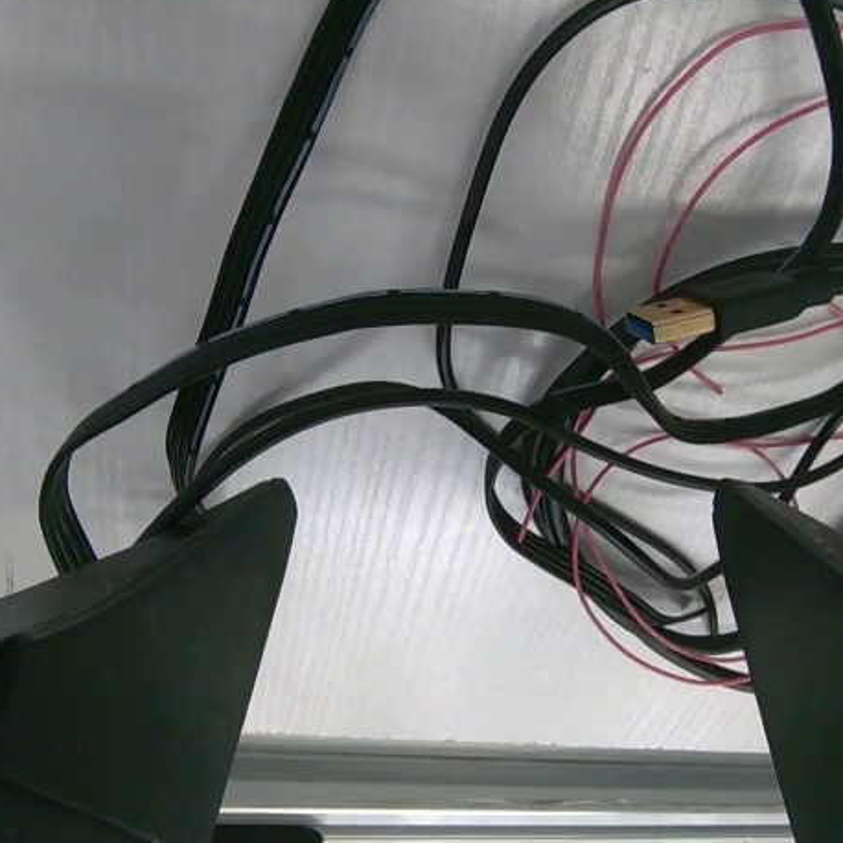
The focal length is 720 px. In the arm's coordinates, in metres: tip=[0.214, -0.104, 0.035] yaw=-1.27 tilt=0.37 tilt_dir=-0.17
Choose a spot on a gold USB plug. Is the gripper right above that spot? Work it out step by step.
Gold USB plug: pixel (670, 319)
Where the gripper would land: (486, 439)
Gap right in the picture ≈ 0.035 m
Gap up in the picture ≈ 0.033 m
Picture right, in the arm's axes = (cos(yaw), sin(yaw)) = (cos(-1.27), sin(-1.27)) = (0.296, -0.955)
Picture up, in the arm's axes = (-sin(yaw), cos(yaw)) = (0.955, 0.296)
Move = gap right × picture right + gap up × picture up = 0.035 × (0.296, -0.955) + 0.033 × (0.955, 0.296) = (0.042, -0.024) m
New position = tip + move = (0.214, -0.104) + (0.042, -0.024) = (0.256, -0.128) m
Distance to move = √(0.042² + (-0.024)²) = 0.048 m
Lined up (within 0.02 m)? 0.048 ≥ 0.02, so no
